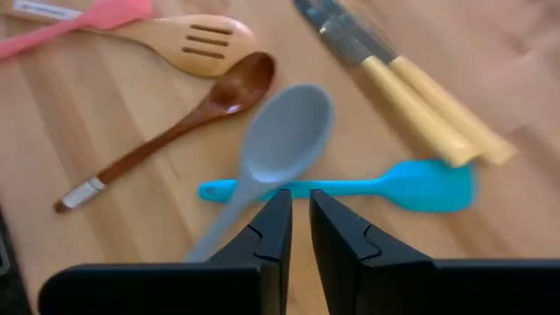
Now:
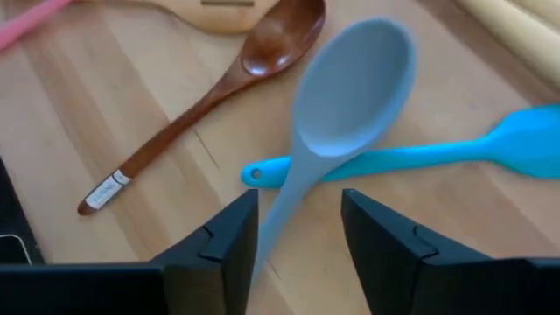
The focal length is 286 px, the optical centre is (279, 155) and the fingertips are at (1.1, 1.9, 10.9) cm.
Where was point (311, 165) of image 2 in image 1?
[252, 188]
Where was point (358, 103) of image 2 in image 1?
[290, 144]
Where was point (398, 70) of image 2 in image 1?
[320, 124]
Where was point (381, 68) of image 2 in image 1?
[309, 121]
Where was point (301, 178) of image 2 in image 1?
[243, 196]
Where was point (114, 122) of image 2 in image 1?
[96, 136]
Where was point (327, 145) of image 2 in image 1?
[266, 173]
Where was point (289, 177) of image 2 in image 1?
[233, 195]
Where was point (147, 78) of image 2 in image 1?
[130, 103]
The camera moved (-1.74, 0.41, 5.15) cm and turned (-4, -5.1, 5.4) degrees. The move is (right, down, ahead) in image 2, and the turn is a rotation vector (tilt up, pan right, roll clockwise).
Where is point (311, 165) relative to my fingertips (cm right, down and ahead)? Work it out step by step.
Match in image 1: (252, 188)
Lens distortion: small
Corrected for the turn = (252, 188) rotated by (4, 5.1, -5.4) degrees = (280, 169)
Parallax in x = 280 - 311 = -31 px
Pixels from centre = 280 - 279 = 1 px
Depth = (focal length * move right - pixels from centre * move ahead) / parallax = (286 * (-1.74) - 1 * 5.15) / (-31) = (-497.64 - 5.15) / (-31) = -502.79 / (-31) = 16.2 cm
Right of the camera = (x - centre x) * depth / focal length = (311 - 279) * 16.2 / 286 = 1.8 cm
Down from the camera = (y - centre y) * depth / focal length = (165 - 155) * 16.2 / 286 = 0.6 cm
Offset = (right, down, depth) - fingertips = (1.8, 0.6, 16.2) - (1.1, 1.9, 10.9) = (0.7, -1.3, 5.3) cm
Is that point where the fingertips would close? no
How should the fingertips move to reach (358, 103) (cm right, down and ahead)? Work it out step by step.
Match in image 1: (290, 144)
Lens distortion: small
Corrected for the turn = (290, 144) rotated by (4, 5.1, -5.4) degrees = (314, 122)
Parallax in x = 314 - 358 = -44 px
Pixels from centre = 314 - 279 = 35 px
Depth = (focal length * move right - pixels from centre * move ahead) / parallax = (286 * (-1.74) - 35 * 5.15) / (-44) = (-497.64 - 180.25) / (-44) = -677.89 / (-44) = 15.4 cm
Right of the camera = (x - centre x) * depth / focal length = (358 - 279) * 15.4 / 286 = 4.3 cm
Down from the camera = (y - centre y) * depth / focal length = (103 - 155) * 15.4 / 286 = -2.8 cm
Offset = (right, down, depth) - fingertips = (4.3, -2.8, 15.4) - (1.1, 1.9, 10.9) = (3.2, -4.7, 4.5) cm
Is that point where the fingertips would close? no
